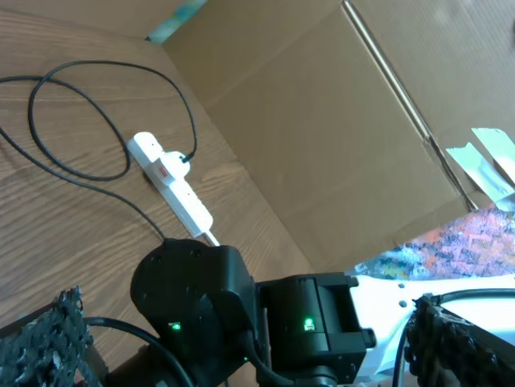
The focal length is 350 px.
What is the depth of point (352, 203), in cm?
91.7
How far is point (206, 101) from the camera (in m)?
0.97
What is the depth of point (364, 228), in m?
0.93
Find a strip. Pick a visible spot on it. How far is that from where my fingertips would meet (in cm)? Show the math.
Where the fingertips would meet: at (248, 317), depth ≈ 9.5 cm
Strip: at (479, 168), depth ≈ 82.0 cm
Forward = object depth - fingertip depth = 82.0 - 9.5 = 72.5 cm
Right of the fingertips ≈ 54.0 cm
Down from the fingertips ≈ -9.6 cm
Distance = √(forward² + right² + down²) = √(72.5² + 54.0² + (-9.6)²) = 90.9 cm
